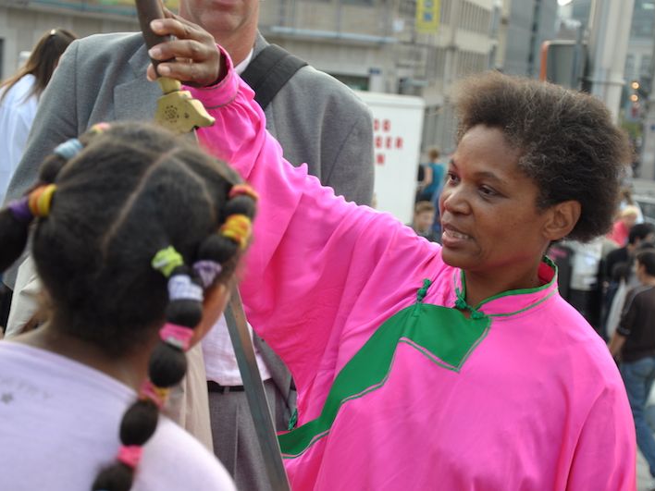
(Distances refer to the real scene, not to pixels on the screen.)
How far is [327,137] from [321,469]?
37.4 inches

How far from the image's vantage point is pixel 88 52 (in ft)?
8.27

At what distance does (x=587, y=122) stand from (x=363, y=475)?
2.95ft

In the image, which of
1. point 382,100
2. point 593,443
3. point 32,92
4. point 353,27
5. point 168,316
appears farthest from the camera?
point 353,27

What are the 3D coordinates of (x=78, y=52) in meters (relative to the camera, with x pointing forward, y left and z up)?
(2.53, 0.60, 0.46)

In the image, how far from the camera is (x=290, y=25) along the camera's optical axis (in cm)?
2937

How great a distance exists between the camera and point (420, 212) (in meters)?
10.4

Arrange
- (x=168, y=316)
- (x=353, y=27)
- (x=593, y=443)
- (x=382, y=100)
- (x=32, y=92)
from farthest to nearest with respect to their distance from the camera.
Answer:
(x=353, y=27), (x=382, y=100), (x=32, y=92), (x=593, y=443), (x=168, y=316)

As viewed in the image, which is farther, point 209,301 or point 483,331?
point 483,331

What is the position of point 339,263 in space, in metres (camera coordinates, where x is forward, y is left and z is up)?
(2.38, -0.03, -0.04)

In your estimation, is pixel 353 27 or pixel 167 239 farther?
pixel 353 27

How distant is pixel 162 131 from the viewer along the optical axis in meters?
1.48

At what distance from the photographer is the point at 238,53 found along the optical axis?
8.67 ft

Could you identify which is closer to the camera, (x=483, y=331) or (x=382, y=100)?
(x=483, y=331)

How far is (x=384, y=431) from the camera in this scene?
6.97ft

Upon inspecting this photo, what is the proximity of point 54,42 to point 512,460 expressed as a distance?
9.73 ft

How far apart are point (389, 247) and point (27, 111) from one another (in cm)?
247

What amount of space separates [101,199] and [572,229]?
4.33ft

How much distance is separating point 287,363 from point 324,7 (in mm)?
28152

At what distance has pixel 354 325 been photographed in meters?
2.31

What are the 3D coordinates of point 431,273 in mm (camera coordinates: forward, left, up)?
(2363, -233, -62)

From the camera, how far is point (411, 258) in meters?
2.37

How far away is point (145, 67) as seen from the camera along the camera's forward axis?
2484 mm
